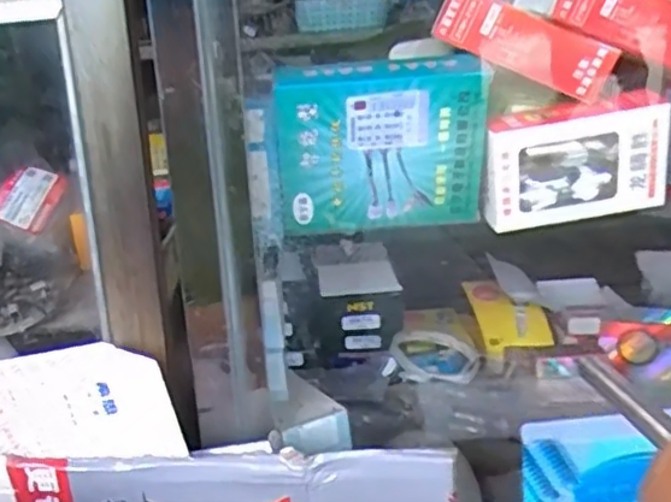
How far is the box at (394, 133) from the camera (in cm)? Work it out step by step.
Edges: (275, 144), (485, 144)
Physical size ~ 14.1 cm
Size in the image = 485 - 275 = 210 px
Focal length ~ 740 px
Distance = focal length * physical size / size in the image = 740 * 14.1 / 210 = 49.7 cm
